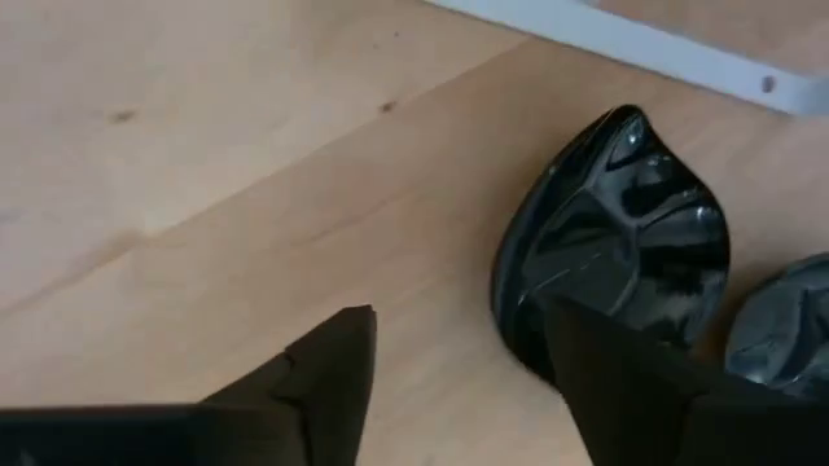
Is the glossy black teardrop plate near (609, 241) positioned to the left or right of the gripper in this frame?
From what I can see, right.
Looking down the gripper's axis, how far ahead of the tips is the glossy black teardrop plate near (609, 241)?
The glossy black teardrop plate near (609, 241) is 0.032 meters ahead.
